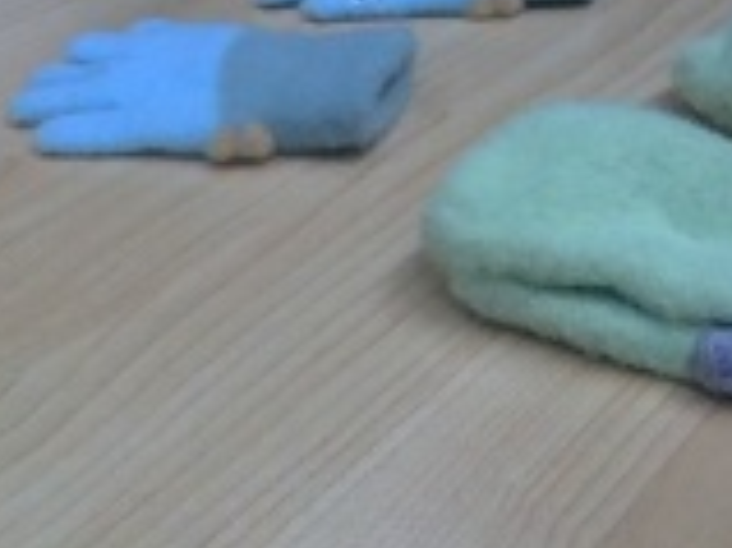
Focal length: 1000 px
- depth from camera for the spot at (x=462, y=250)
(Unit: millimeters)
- 209 mm or so.
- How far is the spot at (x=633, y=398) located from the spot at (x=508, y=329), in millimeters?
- My estimate is 32 mm.
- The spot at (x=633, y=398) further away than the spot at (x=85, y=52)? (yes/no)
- no
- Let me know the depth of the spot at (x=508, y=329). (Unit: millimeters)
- The spot at (x=508, y=329) sits about 217 mm away.
